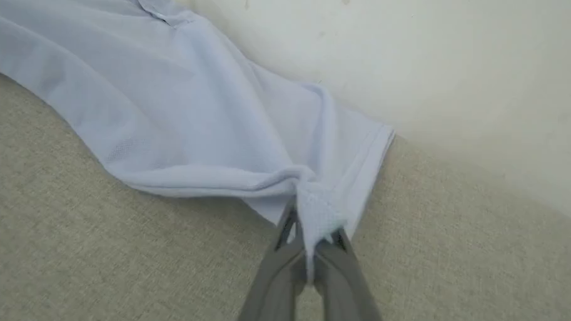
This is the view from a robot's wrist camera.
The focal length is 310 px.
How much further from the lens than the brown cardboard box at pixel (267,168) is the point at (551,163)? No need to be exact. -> not in view
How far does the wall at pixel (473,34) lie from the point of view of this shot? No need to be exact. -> around 30 cm
